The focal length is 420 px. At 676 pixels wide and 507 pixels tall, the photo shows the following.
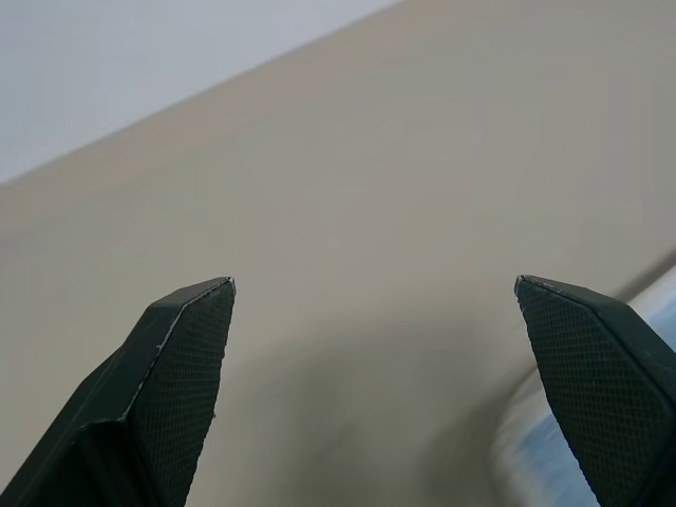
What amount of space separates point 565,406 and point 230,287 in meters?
0.08

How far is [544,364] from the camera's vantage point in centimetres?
9.0

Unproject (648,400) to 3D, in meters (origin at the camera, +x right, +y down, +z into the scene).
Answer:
(0.045, 0.021, 0.060)

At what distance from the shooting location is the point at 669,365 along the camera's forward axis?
2.44 inches

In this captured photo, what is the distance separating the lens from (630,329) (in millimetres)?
69

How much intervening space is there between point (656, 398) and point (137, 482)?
0.247ft

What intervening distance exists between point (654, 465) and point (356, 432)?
88mm

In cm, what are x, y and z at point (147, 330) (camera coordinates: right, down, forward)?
(-3.2, 1.3, 7.0)

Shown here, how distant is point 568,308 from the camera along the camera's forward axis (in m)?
0.08

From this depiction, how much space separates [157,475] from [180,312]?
1.01 inches

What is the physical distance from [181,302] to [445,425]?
0.09m

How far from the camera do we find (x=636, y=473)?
62 millimetres

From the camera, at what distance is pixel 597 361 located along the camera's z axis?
0.233 feet

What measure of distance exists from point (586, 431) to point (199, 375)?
2.83 inches

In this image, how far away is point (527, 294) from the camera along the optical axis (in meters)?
0.10

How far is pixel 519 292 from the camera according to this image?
102mm

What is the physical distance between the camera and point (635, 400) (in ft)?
0.20

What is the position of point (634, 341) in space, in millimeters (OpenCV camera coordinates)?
(48, 14, 66)
